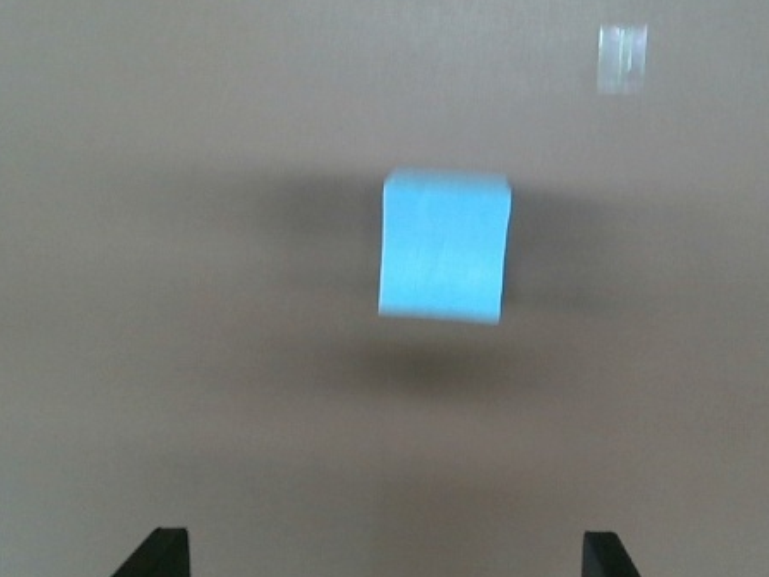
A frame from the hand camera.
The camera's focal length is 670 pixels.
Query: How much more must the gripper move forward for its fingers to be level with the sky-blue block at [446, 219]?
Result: Roughly 0.144 metres
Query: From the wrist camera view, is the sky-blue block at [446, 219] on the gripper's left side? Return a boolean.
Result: False
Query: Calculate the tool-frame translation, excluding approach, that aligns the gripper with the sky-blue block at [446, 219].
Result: Right: 0.017 metres; up: 0.082 metres
